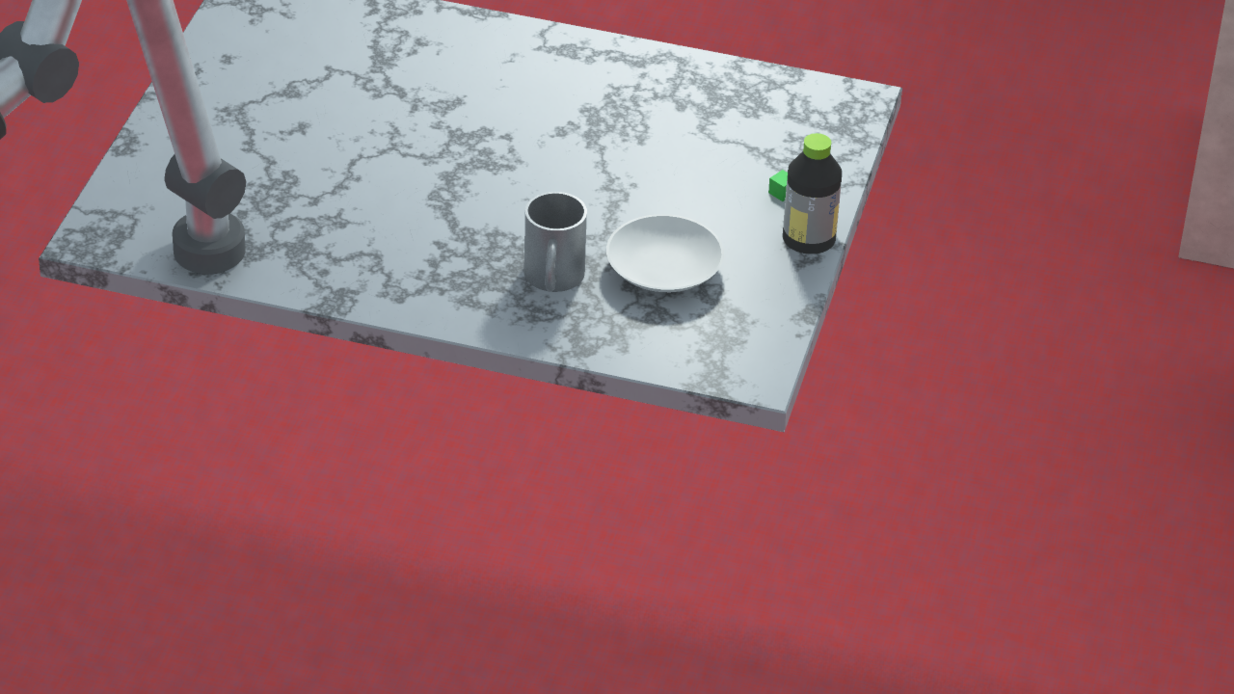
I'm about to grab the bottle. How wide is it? around 0.06 m
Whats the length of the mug around 0.11 m
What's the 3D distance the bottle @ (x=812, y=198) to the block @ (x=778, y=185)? around 0.12 m
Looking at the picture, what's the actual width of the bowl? around 0.13 m
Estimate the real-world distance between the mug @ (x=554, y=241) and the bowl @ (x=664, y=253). around 0.16 m
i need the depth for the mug around 3.67 m
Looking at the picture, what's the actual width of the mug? around 0.07 m
